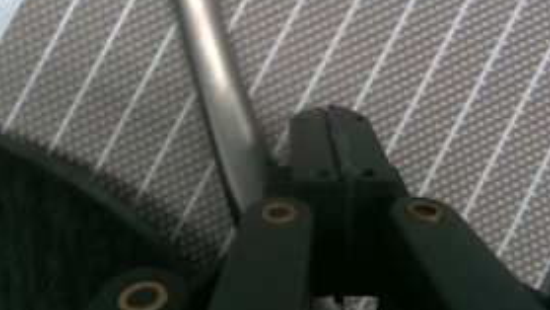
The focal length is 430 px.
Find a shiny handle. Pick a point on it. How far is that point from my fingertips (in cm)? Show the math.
Where the fingertips would meet: pixel (319, 143), depth ≈ 11.2 cm
Shiny handle: pixel (202, 50), depth ≈ 10.9 cm
Forward = object depth − fingertip depth = 10.9 − 11.2 = -0.3 cm
Right of the fingertips ≈ -3.0 cm
Down from the fingertips ≈ -2.4 cm
Straight-line distance = √(forward² + right² + down²) = √((-0.3)² + (-3.0)² + (-2.4)²) = 3.9 cm
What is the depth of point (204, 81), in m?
0.109
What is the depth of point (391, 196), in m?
0.076
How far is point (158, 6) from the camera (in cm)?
11.0
